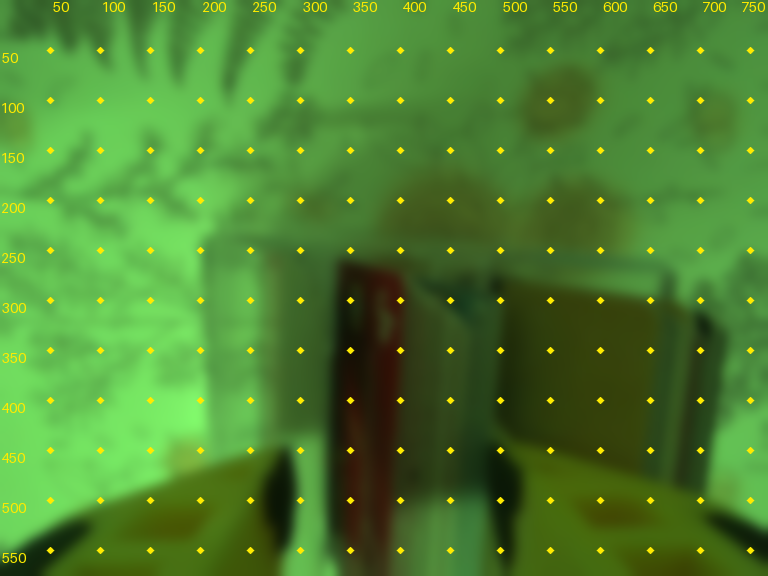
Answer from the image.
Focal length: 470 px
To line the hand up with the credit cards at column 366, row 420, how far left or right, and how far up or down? Go 0.5 cm to the left and 0.7 cm up.
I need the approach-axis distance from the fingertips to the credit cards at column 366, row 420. 0.5 cm or so.
